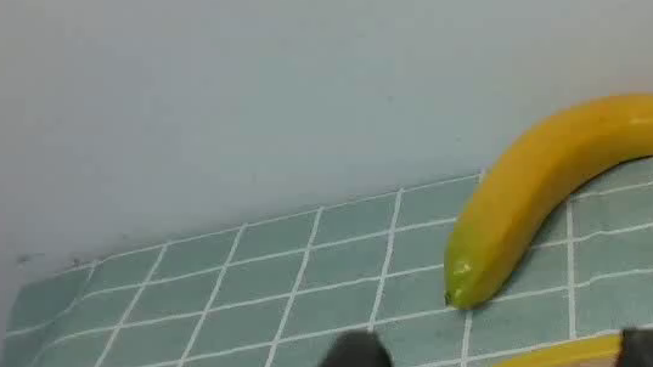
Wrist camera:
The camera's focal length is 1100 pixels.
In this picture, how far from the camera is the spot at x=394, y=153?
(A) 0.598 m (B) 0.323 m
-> A
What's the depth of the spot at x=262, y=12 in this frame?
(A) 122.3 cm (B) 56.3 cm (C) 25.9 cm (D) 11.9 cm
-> B
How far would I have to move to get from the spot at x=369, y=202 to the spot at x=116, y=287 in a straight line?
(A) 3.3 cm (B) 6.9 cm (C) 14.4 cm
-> C
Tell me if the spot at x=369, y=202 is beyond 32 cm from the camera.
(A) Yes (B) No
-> A
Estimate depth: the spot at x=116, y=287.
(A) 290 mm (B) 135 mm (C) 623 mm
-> C
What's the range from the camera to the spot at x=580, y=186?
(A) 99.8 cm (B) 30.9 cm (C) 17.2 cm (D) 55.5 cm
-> D
